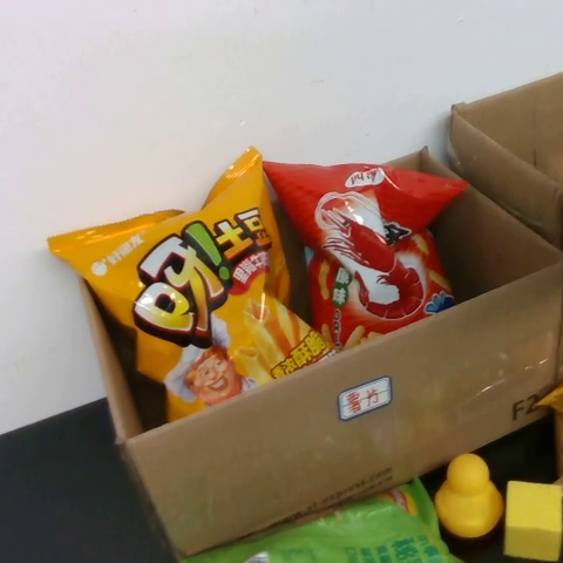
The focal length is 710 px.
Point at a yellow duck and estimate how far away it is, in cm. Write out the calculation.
Position in the image: (468, 499)
Edge pixels: (436, 511), (494, 485)
Span in the image = √((494 - 436)² + (511 - 485)²) = 64 px
Physical span ≈ 4.6 cm
Depth = focal length × physical span / span in the image = 710 × 4.6 / 64 = 51.0 cm
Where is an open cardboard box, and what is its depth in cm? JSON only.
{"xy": [352, 411], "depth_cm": 46.0}
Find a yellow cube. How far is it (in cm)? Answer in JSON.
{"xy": [535, 519], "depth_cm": 47.7}
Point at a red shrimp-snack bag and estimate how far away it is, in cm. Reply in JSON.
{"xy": [374, 251], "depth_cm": 55.0}
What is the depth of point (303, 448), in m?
0.453
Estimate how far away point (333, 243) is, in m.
0.559
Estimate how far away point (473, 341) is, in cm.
49.1
